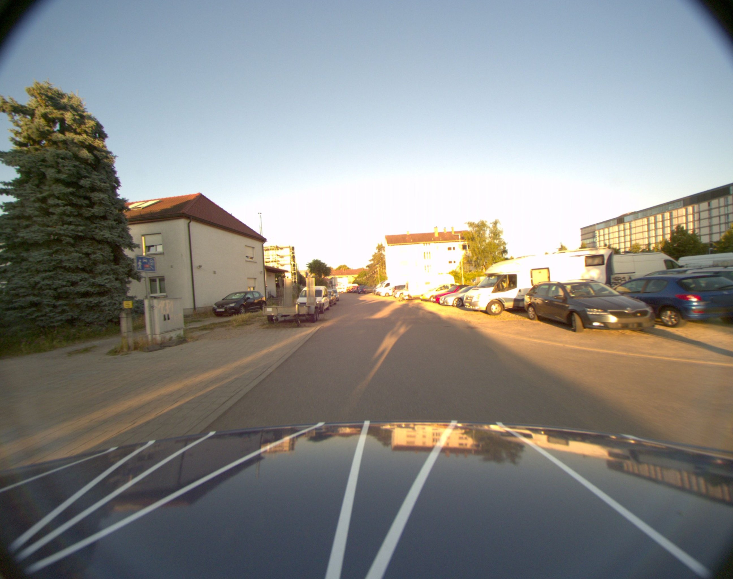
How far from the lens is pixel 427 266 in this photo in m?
53.2

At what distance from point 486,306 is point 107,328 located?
1628cm

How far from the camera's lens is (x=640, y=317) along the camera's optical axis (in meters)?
6.56

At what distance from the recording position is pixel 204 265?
16.4m

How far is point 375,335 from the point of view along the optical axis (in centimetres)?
881

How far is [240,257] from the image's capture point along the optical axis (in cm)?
2004

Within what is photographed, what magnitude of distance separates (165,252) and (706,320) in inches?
888

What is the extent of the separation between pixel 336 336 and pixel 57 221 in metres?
11.6

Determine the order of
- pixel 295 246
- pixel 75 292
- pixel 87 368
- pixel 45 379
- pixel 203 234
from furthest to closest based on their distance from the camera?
pixel 295 246
pixel 203 234
pixel 75 292
pixel 87 368
pixel 45 379

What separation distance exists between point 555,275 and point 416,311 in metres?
7.53

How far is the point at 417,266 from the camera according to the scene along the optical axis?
175 feet

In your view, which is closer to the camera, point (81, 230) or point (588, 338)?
point (588, 338)

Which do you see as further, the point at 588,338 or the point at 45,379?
the point at 588,338

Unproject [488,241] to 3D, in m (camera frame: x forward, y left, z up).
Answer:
(39.11, -18.33, 7.73)

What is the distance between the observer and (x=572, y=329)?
8205 millimetres

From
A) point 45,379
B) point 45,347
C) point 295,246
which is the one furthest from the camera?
point 295,246

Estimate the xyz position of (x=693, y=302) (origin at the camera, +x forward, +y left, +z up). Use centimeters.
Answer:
(658, -832, -26)

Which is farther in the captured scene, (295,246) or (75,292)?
(295,246)

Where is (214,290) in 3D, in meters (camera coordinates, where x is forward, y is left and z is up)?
(17.20, 10.24, 0.11)

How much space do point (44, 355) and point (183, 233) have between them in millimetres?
8783

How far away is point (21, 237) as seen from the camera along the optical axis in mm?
9409

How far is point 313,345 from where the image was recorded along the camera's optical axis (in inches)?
308

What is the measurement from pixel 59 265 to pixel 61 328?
2424 mm
